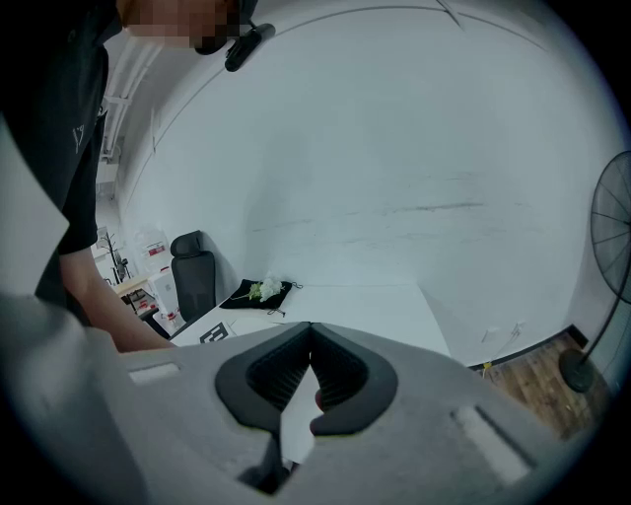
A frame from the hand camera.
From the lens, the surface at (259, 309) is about 592 mm away.
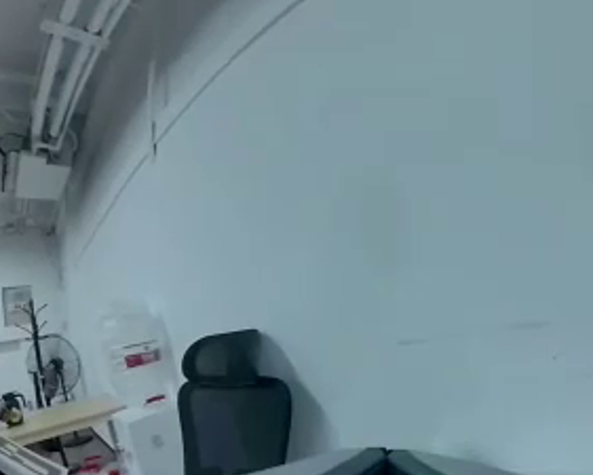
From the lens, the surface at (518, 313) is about 474 mm away.
